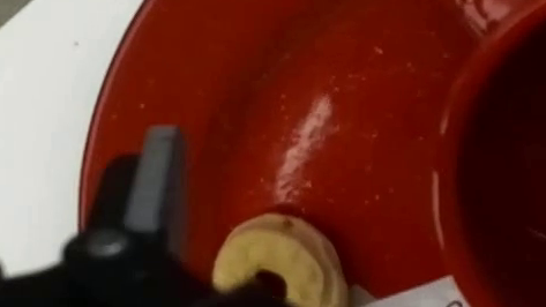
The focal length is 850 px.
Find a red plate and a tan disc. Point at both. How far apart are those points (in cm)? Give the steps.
Red plate: pixel (292, 51), depth ≈ 28.0 cm
Tan disc: pixel (277, 244), depth ≈ 27.3 cm
Offset across the image ≈ 6.2 cm
Depth offset = 28.0 - 27.3 = 0.7 cm
Straight-line distance = √(offset across the image² + depth offset²) = √(6.2² + 0.7²) = 6.2 cm
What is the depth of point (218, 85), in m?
0.282
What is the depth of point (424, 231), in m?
0.277
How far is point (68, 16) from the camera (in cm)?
29.8
